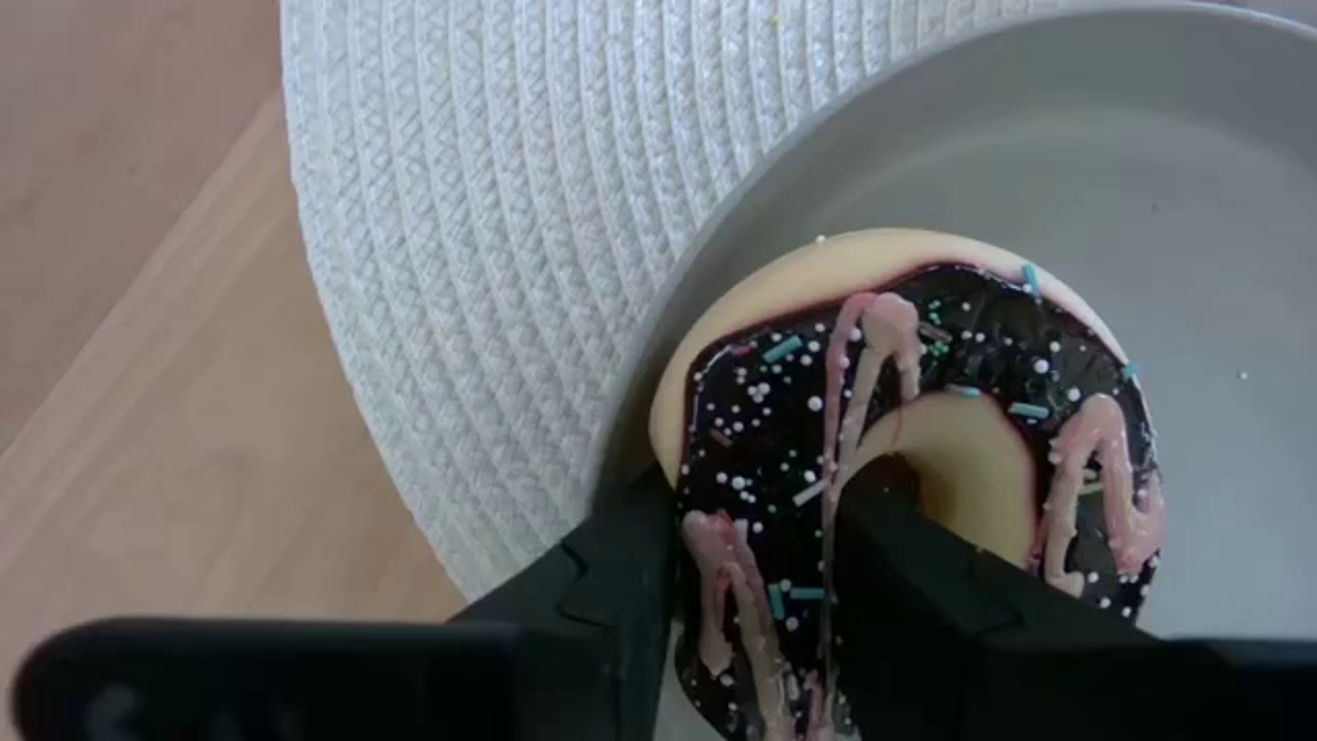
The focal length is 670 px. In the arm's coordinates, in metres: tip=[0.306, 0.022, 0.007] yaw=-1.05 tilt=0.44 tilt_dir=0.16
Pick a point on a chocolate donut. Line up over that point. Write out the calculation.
Chocolate donut: at (906, 474)
Going straight down, the gripper lands at: (726, 494)
Gap right in the picture: about 0.026 m
Gap up in the picture: about 0.005 m
Picture right, in the arm's axes = (cos(yaw), sin(yaw)) = (cos(-1.05), sin(-1.05)) = (0.498, -0.867)
Picture up, in the arm's axes = (-sin(yaw), cos(yaw)) = (0.867, 0.498)
Move = gap right * picture right + gap up * picture up = 0.026 * (0.498, -0.867) + 0.005 * (0.867, 0.498) = (0.017, -0.020) m
New position = tip + move = (0.306, 0.022) + (0.017, -0.020) = (0.323, 0.002) m
Length of the move = sqrt(0.017^2 + (-0.020)^2) = 0.026 m
Already lined up (within 0.02 m)? 0.026 >= 0.02, so no
